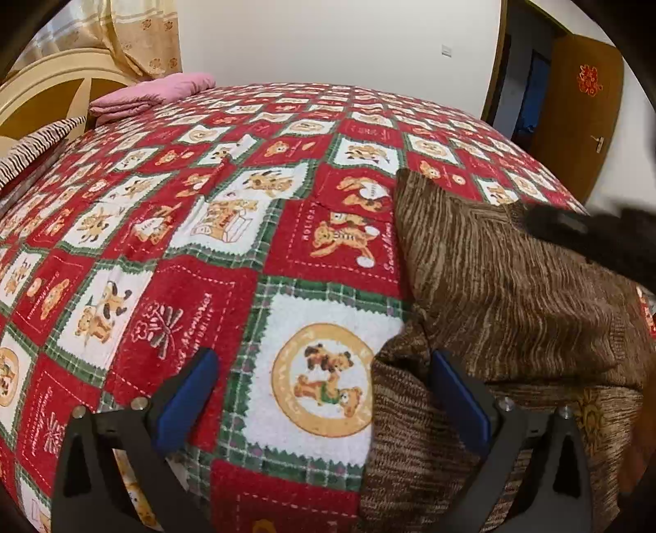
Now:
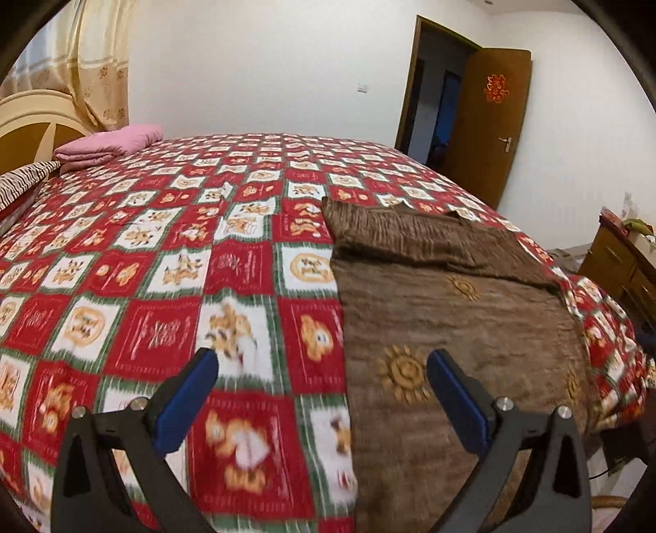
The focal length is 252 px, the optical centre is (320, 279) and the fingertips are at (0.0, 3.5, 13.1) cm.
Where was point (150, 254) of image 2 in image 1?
[88, 263]
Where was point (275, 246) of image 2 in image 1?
[264, 289]
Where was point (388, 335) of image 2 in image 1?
out of view
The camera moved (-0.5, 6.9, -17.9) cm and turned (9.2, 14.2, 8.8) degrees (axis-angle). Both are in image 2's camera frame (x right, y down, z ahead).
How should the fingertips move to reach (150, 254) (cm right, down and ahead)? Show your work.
Same point in image 1: (88, 263)
Lens distortion: too large to triangulate
Depth ≈ 26.4 cm
Right of the camera ≈ -21.5 cm
Down from the camera ≈ -3.1 cm
Offset = (right, down, depth) − fingertips = (-21.5, -3.1, 26.4) − (0.0, 3.5, 13.1) = (-21.5, -6.6, 13.3) cm
If I closed now, would that point be between the fingertips? no
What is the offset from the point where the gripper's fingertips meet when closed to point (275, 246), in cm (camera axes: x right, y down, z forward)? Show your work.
Same point in image 1: (264, 289)
Lens distortion: small
Corrected for the turn = (264, 289) rotated by (-9.2, -14.2, -8.8) degrees = (197, 348)
Shift in y = 348 − 246 = 102 px
Pixels from centre = 348 − 279 = 69 px
Depth = (focal length × move down − pixels from centre × move ahead) / shift = (252 × 6.9 − 69 × (-17.9)) / 102 = (1738.8 − (-1235.1)) / 102 = 2973.9 / 102 = 29.2 cm
Right of the camera = (x − centre x) × depth / focal length = (275 − 320) × 29.2 / 252 = -5.2 cm
Down from the camera = (y − centre y) × depth / focal length = (246 − 279) × 29.2 / 252 = -3.8 cm
Offset = (right, down, depth) − fingertips = (-5.2, -3.8, 29.2) − (0.0, 3.5, 13.1) = (-5.2, -7.3, 16.1) cm
If I closed now, would that point be between the fingertips? no
